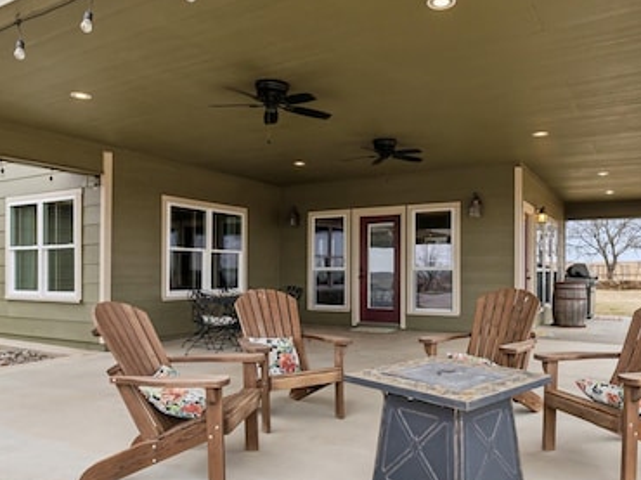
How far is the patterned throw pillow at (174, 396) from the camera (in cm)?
268.4
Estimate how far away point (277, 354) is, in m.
3.867
